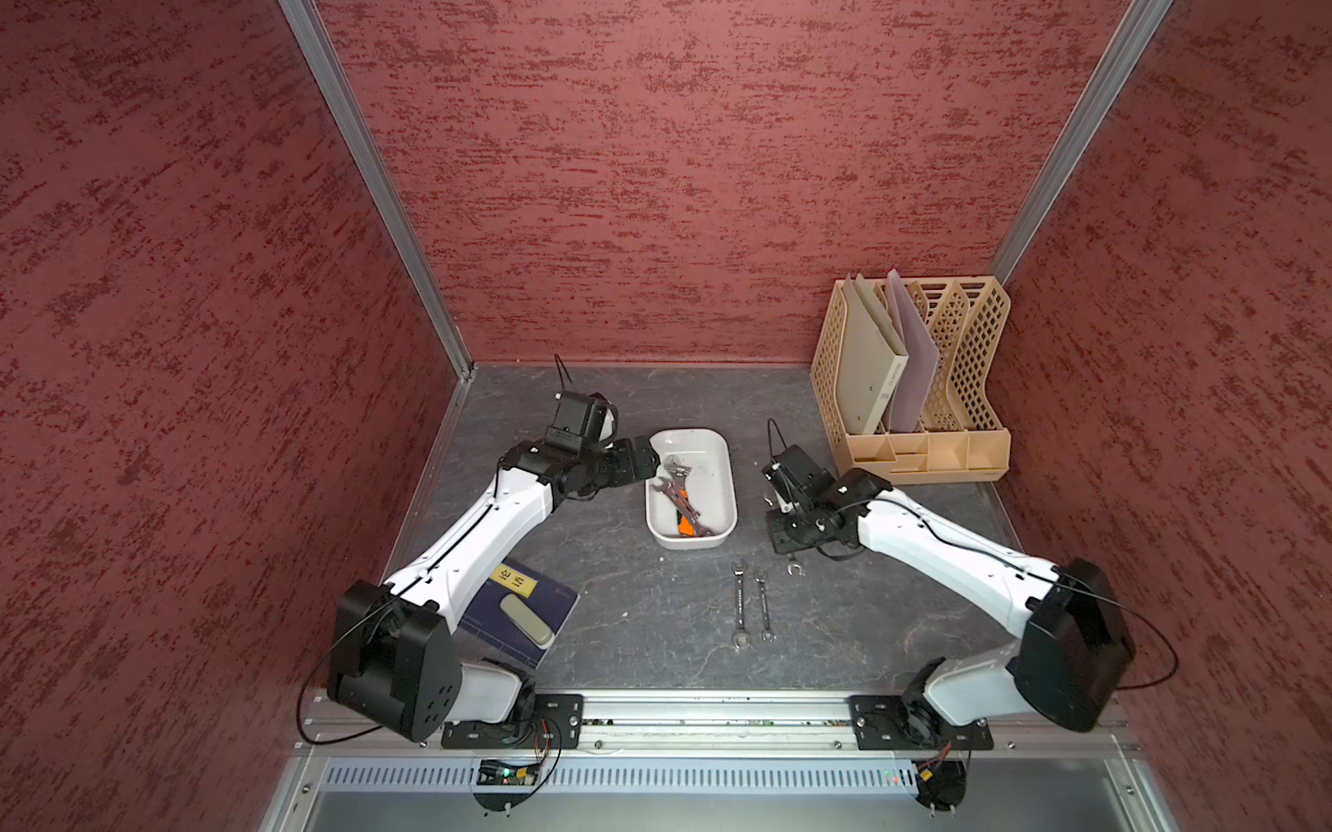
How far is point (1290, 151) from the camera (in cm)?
56.0
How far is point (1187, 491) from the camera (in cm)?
67.1
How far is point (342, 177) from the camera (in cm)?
82.4
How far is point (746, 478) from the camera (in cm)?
103.3
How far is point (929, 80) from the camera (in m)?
0.786
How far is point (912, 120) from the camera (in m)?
0.832
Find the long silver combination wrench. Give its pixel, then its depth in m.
(740, 639), 0.831 m
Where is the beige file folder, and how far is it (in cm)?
(873, 367), 86.5 cm
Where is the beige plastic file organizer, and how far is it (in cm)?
(959, 434), 100.8 cm
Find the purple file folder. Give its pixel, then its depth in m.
(908, 405), 1.008 m
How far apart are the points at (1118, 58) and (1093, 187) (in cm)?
17.8
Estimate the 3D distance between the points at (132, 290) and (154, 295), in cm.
1.8
